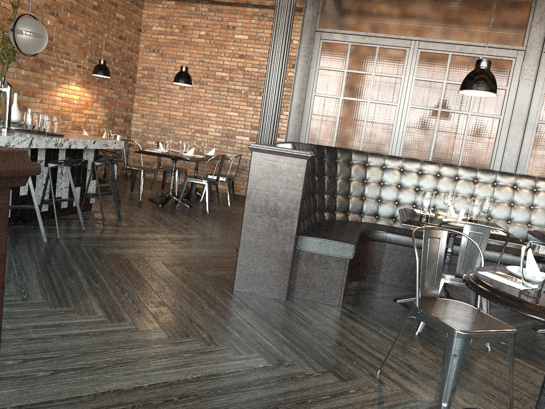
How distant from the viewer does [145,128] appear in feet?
31.5

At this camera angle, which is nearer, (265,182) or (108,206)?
(265,182)

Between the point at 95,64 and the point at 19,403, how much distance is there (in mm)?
7353

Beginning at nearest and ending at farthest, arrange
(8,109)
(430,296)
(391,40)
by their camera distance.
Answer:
(430,296) → (8,109) → (391,40)

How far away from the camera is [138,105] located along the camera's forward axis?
9.58m

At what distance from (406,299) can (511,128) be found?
236 centimetres

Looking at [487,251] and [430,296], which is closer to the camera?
[430,296]

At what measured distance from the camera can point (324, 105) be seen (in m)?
5.43

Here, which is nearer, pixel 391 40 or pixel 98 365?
pixel 98 365

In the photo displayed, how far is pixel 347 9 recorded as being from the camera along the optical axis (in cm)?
526

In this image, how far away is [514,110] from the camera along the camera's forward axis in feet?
16.3

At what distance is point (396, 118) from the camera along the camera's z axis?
525 centimetres

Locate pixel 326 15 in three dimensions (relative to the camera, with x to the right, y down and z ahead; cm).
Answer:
(61, -213, 532)

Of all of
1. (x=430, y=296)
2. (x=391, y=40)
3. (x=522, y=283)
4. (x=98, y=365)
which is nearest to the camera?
(x=522, y=283)

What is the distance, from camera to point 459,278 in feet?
10.6

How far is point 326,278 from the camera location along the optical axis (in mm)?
3659

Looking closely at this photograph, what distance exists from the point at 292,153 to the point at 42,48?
2.89 meters

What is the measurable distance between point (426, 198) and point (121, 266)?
8.37ft

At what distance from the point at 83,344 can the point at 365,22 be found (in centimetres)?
437

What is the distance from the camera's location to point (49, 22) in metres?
6.98

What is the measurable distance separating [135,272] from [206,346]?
133 centimetres

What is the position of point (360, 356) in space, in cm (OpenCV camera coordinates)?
(53, 92, 285)

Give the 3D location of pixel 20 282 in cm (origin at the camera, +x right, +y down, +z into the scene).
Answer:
(-173, 53, 323)
